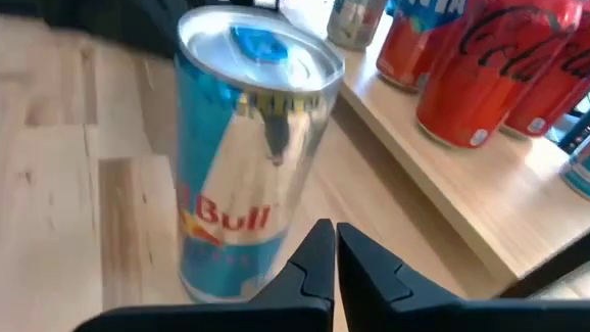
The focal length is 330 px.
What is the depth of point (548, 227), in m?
0.228
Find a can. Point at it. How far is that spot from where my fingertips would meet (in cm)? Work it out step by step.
Where the fingertips would meet: at (342, 234), depth ≈ 10.9 cm
Can: at (250, 146), depth ≈ 10.2 cm
Ahead = object depth - fingertip depth = 10.2 - 10.9 = -0.7 cm
Right of the fingertips ≈ -2.9 cm
Down from the fingertips ≈ -2.8 cm
Total distance = √(ahead² + right² + down²) = √((-0.7)² + (-2.9)² + (-2.8)²) = 4.1 cm
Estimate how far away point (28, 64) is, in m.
0.279
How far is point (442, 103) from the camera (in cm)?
25.4
